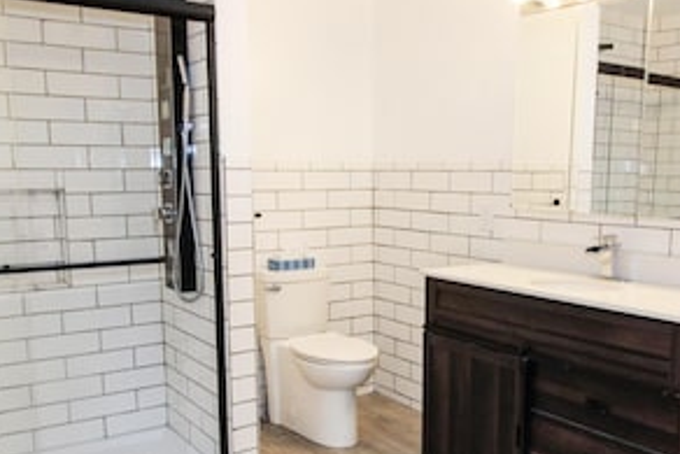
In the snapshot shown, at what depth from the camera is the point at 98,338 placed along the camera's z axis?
333cm

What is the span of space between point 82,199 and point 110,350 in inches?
27.1

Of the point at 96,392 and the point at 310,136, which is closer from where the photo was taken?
the point at 96,392

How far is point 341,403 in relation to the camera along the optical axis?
3.36 metres

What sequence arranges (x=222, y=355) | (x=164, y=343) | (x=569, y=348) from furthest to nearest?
(x=164, y=343), (x=222, y=355), (x=569, y=348)

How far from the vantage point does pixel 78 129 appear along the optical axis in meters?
3.25

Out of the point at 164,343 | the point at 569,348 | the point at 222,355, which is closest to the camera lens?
the point at 569,348

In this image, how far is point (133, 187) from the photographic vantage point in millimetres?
3328

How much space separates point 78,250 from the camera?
10.6 ft

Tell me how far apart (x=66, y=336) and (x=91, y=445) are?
503 millimetres

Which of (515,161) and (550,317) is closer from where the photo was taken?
(550,317)

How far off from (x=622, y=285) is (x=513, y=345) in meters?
0.46

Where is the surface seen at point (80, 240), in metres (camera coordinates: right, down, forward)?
(-1.11, 0.07, 3.25)

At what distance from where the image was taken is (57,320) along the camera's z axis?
323cm

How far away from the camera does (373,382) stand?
4166 mm

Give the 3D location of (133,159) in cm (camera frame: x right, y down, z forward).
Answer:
(-90, -28, 334)

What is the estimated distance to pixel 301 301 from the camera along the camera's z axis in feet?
11.9

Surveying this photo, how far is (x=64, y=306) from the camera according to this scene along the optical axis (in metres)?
3.24

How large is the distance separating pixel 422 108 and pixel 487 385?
1.63 metres

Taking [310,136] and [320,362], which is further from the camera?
[310,136]

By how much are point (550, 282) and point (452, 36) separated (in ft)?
4.79

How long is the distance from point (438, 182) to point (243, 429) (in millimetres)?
1557

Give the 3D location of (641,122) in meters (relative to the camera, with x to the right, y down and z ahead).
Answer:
(1.12, -0.38, 2.71)
